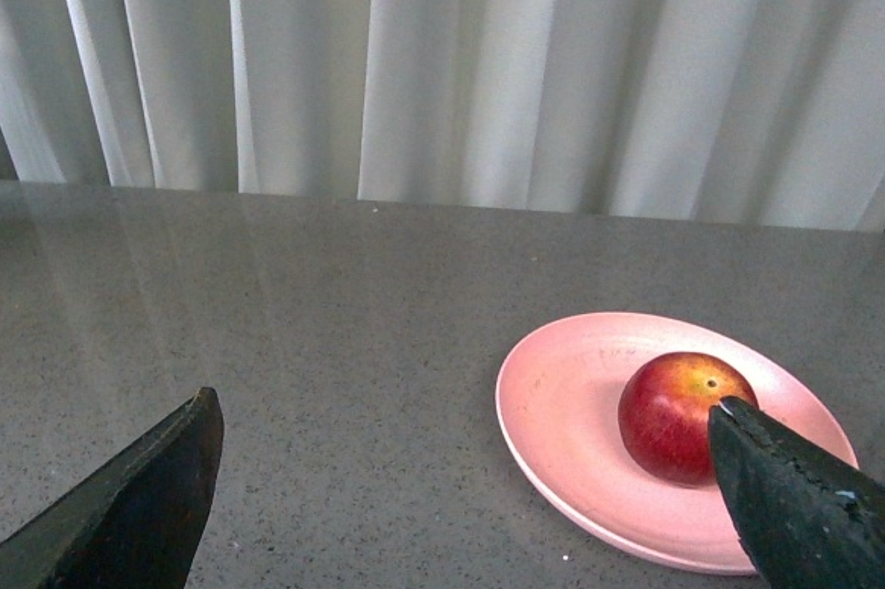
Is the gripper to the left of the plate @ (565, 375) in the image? yes
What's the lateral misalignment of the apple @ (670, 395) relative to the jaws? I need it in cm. 14.9 cm to the right
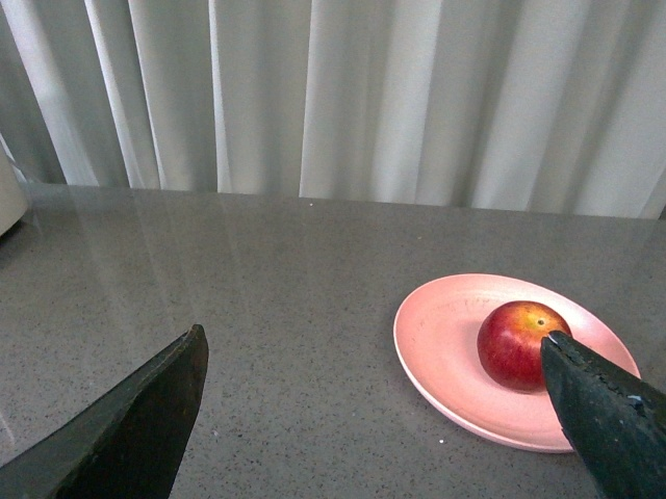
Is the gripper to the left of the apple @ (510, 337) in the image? yes
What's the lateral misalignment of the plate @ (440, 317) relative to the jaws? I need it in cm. 11.4 cm to the right
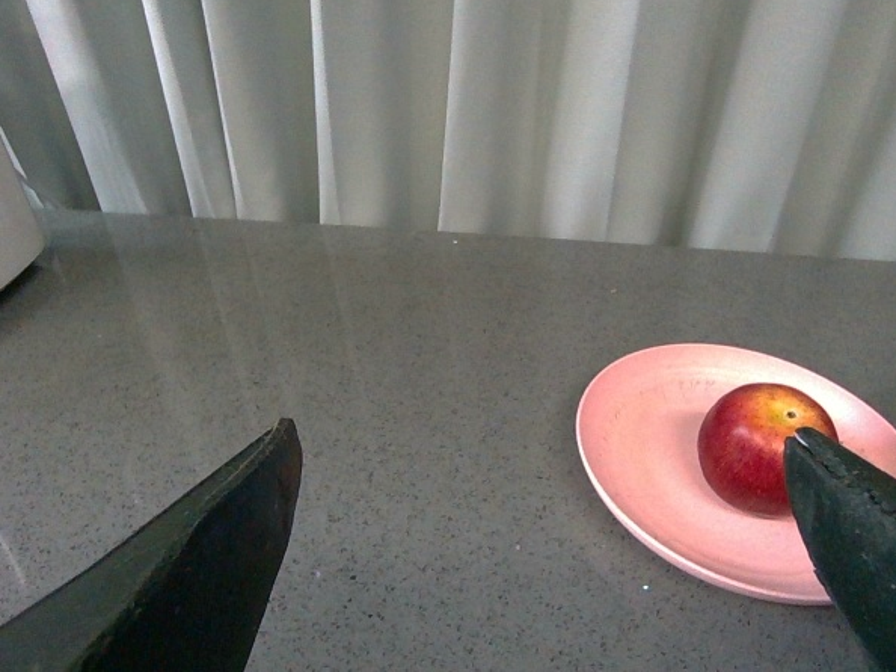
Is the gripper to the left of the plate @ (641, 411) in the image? yes
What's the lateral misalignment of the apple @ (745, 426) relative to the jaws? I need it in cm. 15.0 cm to the right
